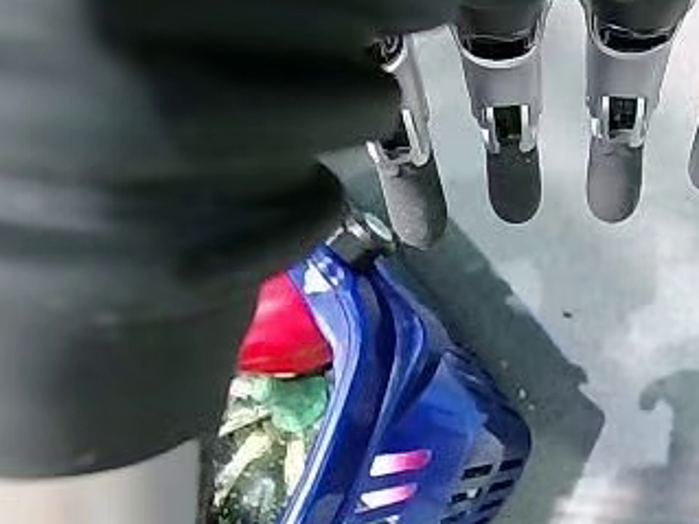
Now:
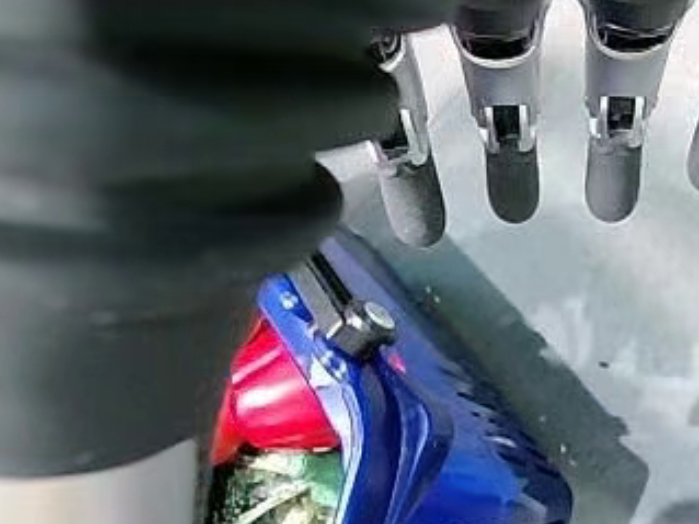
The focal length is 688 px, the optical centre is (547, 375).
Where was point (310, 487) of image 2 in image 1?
[271, 412]
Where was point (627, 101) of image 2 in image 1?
on the gripper
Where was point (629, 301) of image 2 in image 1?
[598, 253]
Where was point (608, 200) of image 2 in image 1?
on the gripper
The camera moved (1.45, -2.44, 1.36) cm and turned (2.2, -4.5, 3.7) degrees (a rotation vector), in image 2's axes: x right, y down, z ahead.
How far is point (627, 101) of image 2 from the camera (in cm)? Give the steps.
Same point in image 1: it moves with the camera, so can't triangulate
Depth by eye ≈ 16.8 cm
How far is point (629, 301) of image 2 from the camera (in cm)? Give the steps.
Same point in image 1: (598, 253)
Lens distortion: small
Corrected for the turn = (598, 253) rotated by (-2.2, 4.5, -3.7) degrees = (645, 274)
Parallax in y = 274 − 301 = -27 px
Pixels from centre = 274 − 375 = -101 px
Depth = (focal length × move down − pixels from centre × move ahead) ÷ parallax = (688 × (-2.44) − (-101) × 1.36) ÷ (-27) = (-1678.72 − (-137.36)) ÷ (-27) = -1541.36 ÷ (-27) = 57.1 cm
